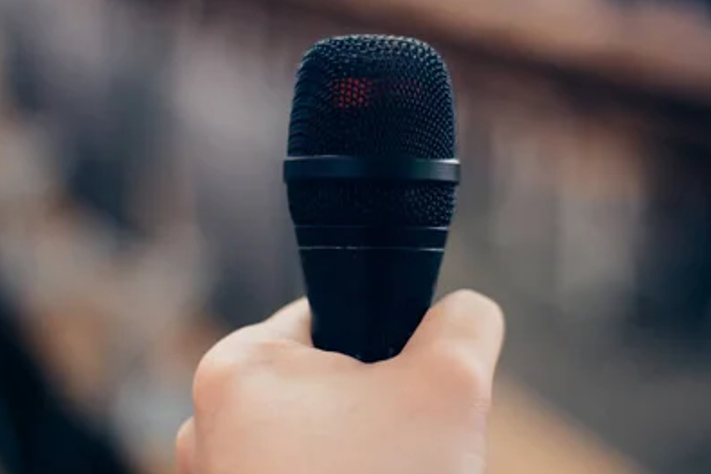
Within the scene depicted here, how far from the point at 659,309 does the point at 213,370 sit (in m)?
2.90

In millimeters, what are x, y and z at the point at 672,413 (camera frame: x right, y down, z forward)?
(788, 439, 2630)

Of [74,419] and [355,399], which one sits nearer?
[355,399]

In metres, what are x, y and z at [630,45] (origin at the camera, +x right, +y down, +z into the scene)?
(0.59, -0.41, 2.25)

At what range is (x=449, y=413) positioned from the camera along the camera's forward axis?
1.18 ft

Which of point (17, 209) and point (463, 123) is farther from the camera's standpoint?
point (463, 123)

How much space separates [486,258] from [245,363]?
305 cm

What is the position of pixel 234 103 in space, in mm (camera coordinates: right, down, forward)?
(-306, -338, 2694)

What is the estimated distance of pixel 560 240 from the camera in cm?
340

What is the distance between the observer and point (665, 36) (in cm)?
225

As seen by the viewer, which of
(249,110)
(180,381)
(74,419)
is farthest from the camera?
(249,110)

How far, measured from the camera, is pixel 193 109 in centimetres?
258

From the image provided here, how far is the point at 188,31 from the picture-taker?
9.49 feet

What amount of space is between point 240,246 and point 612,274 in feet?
5.09

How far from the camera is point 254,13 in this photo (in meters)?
2.88

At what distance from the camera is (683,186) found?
9.66 ft

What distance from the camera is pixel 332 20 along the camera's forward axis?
8.71ft

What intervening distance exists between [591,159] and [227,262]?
1.26 m

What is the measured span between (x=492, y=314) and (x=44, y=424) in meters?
0.56

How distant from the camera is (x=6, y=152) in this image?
7.57ft

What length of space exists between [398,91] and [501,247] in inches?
122

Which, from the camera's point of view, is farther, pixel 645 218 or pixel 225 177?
pixel 645 218

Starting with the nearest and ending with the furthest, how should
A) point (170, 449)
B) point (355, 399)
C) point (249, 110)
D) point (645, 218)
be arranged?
point (355, 399)
point (170, 449)
point (249, 110)
point (645, 218)
